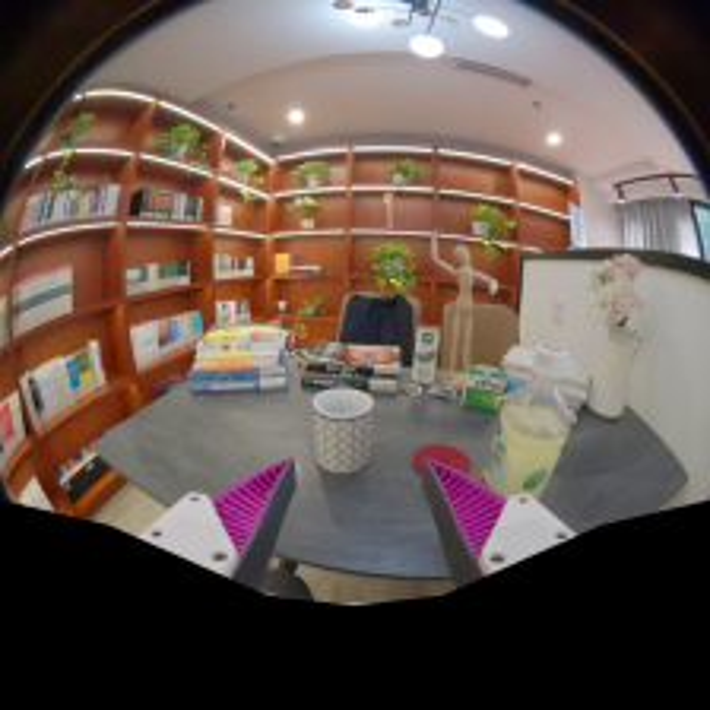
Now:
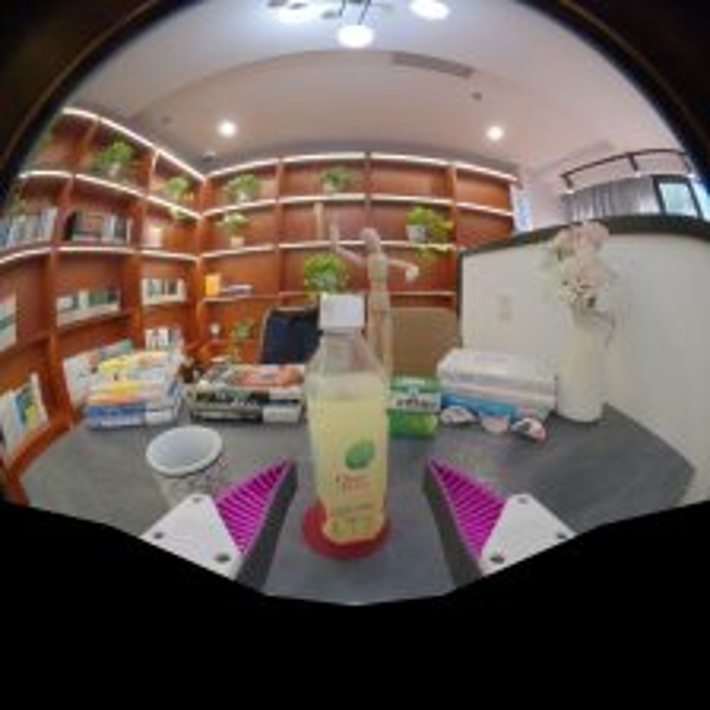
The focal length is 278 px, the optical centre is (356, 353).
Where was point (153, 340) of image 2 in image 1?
[221, 312]
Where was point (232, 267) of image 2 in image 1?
[302, 248]
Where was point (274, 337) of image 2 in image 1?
[353, 319]
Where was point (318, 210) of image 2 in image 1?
[388, 200]
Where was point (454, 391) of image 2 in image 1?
[514, 379]
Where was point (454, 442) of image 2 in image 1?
hidden
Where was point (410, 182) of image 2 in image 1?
[475, 179]
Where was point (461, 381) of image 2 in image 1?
[519, 372]
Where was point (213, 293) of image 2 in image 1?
[283, 271]
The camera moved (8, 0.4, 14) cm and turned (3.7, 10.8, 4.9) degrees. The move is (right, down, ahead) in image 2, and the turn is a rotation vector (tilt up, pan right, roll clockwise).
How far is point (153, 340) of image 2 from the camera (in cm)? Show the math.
Match in image 1: (221, 312)
Lens distortion: too large to triangulate
Depth ≈ 178.5 cm
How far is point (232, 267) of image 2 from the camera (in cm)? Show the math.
Match in image 1: (302, 248)
Lens distortion: too large to triangulate
Depth ≈ 239.8 cm
